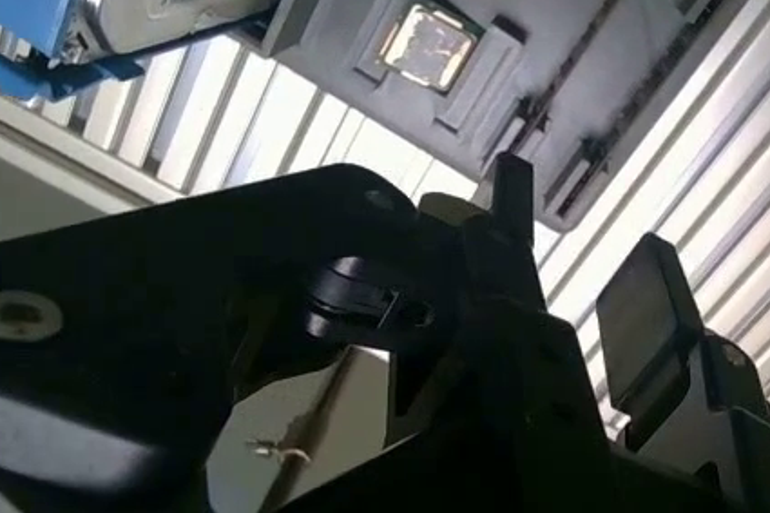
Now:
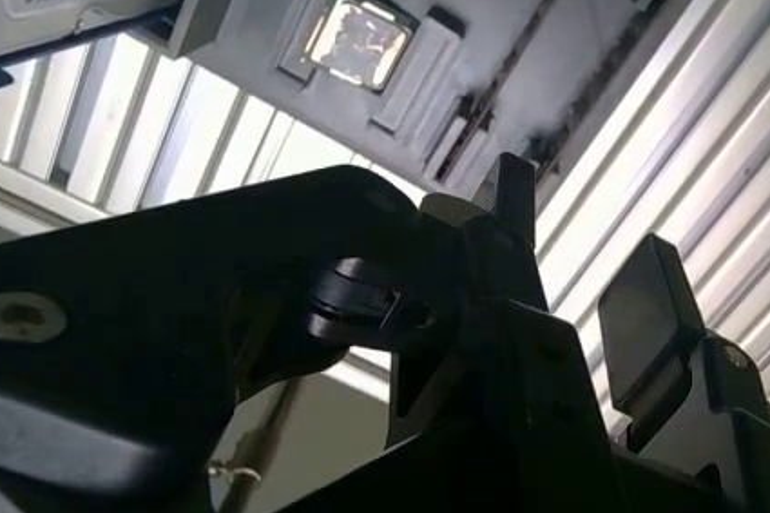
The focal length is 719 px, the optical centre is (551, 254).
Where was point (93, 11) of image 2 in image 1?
[206, 14]
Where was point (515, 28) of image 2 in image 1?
[572, 37]
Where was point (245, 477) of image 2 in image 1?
[295, 458]
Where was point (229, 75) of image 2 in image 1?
[308, 74]
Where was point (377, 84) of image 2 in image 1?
[443, 86]
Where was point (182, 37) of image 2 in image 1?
[274, 39]
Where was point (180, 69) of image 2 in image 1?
[266, 68]
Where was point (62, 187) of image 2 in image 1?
[153, 174]
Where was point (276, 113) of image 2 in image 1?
[349, 110]
